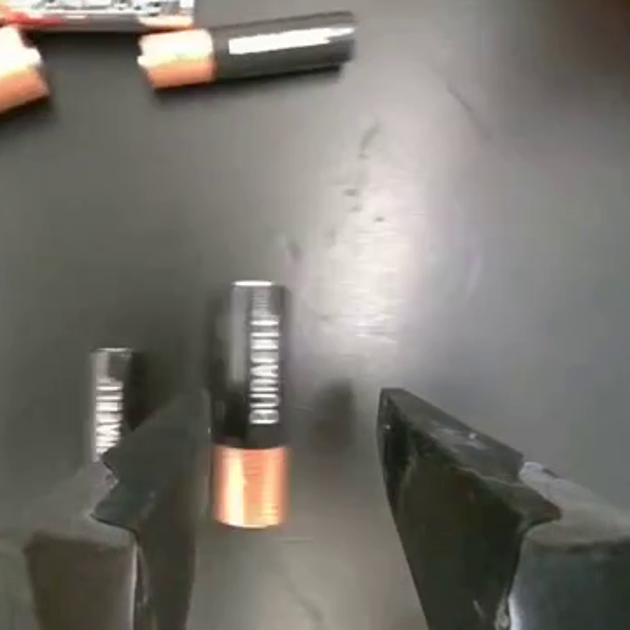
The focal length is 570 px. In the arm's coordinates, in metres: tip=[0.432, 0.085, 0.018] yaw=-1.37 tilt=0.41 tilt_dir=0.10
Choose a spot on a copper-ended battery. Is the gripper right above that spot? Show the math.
Copper-ended battery: pixel (251, 329)
Spot straight below the gripper: (287, 412)
Error right in the picture ≈ -0.007 m
Error up in the picture ≈ 0.016 m
Picture right, in the arm's axes = (cos(yaw), sin(yaw)) = (cos(-1.37), sin(-1.37)) = (0.199, -0.980)
Picture up, in the arm's axes = (-sin(yaw), cos(yaw)) = (0.980, 0.199)
Move = error right × picture right + error up × picture up = -0.007 × (0.199, -0.980) + 0.016 × (0.980, 0.199) = (0.014, 0.010) m
New position = tip + move = (0.432, 0.085) + (0.014, 0.010) = (0.446, 0.095) m
Length of the move = √(0.014² + 0.010²) = 0.017 m
Lined up (within 0.02 m)? 0.017 < 0.02, so yes
